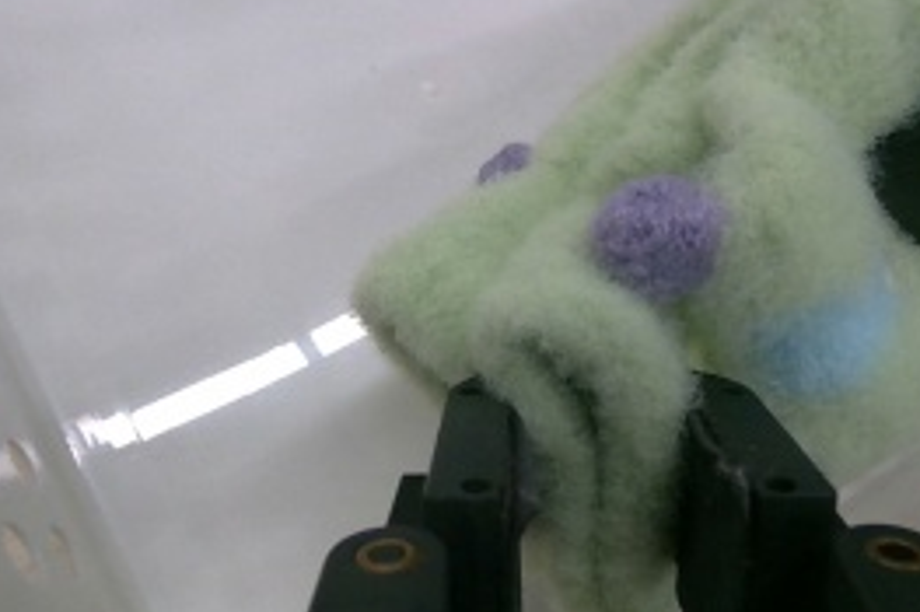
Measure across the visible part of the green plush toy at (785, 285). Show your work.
Physical size ≈ 6.4 cm
Opposite edges: (613, 71), (904, 434)
Size in the image = √((904 - 613)² + (434 - 71)²) = 465 px
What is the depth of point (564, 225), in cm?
9.5
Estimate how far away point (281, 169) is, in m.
0.157
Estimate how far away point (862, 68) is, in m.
0.094
